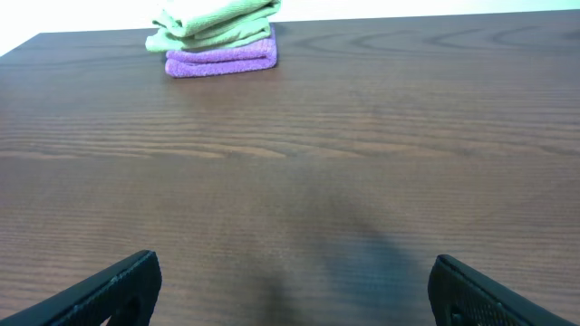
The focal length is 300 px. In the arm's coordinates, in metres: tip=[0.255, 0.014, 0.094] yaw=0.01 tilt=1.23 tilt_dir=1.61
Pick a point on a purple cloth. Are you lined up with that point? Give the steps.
Purple cloth: pixel (252, 57)
Where the gripper would land if lowered vertically: below the picture
Offset right in the picture ≈ -0.063 m
Offset up in the picture ≈ 0.344 m
Picture right, in the arm's axes = (cos(yaw), sin(yaw)) = (cos(0.01), sin(0.01)) = (1.000, 0.010)
Picture up, in the arm's axes = (-sin(yaw), cos(yaw)) = (-0.010, 1.000)
Move = offset right × picture right + offset up × picture up = -0.063 × (1.000, 0.010) + 0.344 × (-0.010, 1.000) = (-0.066, 0.343) m
New position = tip + move = (0.255, 0.014) + (-0.066, 0.343) = (0.189, 0.357) m
Distance to move = √((-0.066)² + 0.343²) = 0.349 m
Lined up (within 0.02 m)? 0.349 ≥ 0.02, so no
